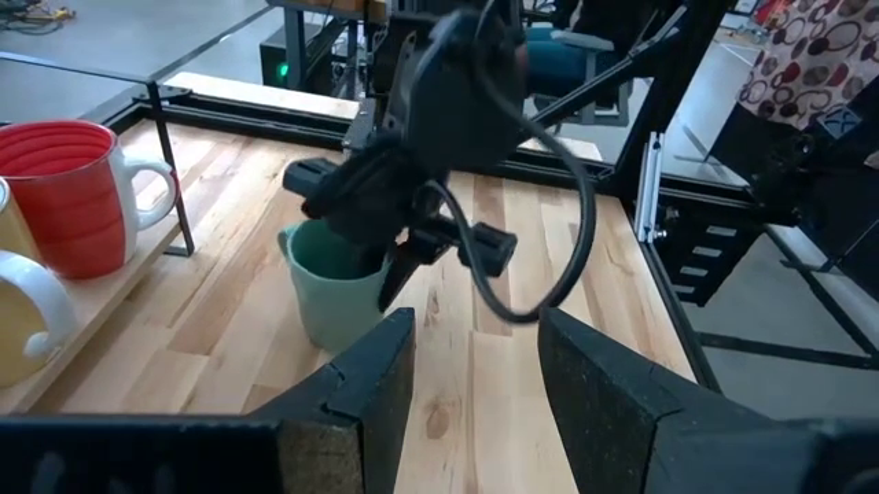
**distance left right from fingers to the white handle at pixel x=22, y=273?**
left 23.0 cm

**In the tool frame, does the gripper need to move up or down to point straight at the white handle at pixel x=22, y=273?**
down

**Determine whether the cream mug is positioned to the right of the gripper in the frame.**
no

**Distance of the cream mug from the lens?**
~27.3 cm

